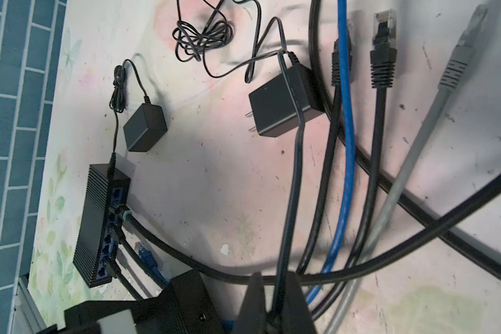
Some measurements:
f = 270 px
Q1. Which direction should the plug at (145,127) be nudged, right or left, to bring it sideways toward the wall adapter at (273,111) in the picture?
A1. right

Q2. Considering only the wall adapter and the plug, is the plug in the background or the foreground?
A2. the background

Q3. If this photo were converted to a disparity image with closer points shown lighter, which would be darker, the wall adapter or the plug?
A3. the plug

Q4. Suppose the image is cut in two down the middle and only the left piece is saved. Is the plug in the saved piece?
A4. yes

